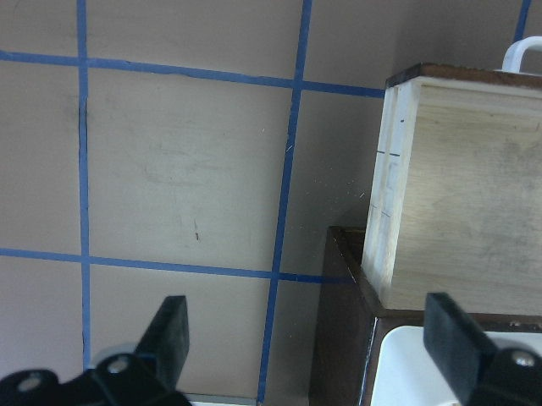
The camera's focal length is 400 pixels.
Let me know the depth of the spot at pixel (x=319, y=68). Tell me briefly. Close to 44.3cm.
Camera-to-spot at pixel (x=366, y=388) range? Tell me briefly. 30.2cm from the camera.
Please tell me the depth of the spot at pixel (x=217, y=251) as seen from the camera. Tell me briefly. It's roughly 49.5cm from the lens.
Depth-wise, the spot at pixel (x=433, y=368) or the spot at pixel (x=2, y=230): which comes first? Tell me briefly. The spot at pixel (x=433, y=368) is nearer.
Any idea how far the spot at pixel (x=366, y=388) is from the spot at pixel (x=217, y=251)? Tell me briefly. Estimated: 25.3cm.
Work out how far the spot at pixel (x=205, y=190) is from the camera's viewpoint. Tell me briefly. It's roughly 47.5cm from the lens.
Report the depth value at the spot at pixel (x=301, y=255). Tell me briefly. 49.9cm, roughly.
